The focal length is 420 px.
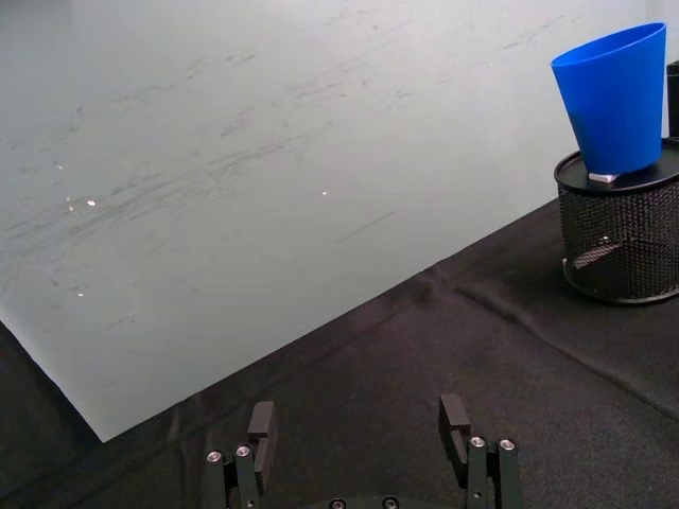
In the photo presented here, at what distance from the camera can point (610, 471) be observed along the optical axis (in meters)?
0.218

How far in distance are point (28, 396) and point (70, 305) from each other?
0.428ft

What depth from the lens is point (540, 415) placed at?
0.854ft

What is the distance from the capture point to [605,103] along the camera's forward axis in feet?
0.861

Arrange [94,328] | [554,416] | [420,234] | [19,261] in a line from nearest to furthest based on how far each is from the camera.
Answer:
[554,416]
[19,261]
[94,328]
[420,234]

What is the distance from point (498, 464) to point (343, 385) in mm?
221

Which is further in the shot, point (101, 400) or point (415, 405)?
point (101, 400)

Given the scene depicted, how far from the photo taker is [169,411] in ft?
1.326

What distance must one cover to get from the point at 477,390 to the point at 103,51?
0.603m

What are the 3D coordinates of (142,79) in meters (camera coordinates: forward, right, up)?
(0.571, -0.274, 0.233)

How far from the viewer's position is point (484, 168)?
0.802m

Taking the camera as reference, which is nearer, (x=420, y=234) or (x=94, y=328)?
(x=94, y=328)

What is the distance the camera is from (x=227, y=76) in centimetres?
60.6

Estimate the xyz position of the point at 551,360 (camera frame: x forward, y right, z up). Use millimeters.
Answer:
(294, 149, -79)

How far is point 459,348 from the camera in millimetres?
338

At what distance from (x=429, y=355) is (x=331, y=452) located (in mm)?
109

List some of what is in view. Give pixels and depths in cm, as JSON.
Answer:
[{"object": "pen holder", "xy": [620, 232], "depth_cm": 29.1}]

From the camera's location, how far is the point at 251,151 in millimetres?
648
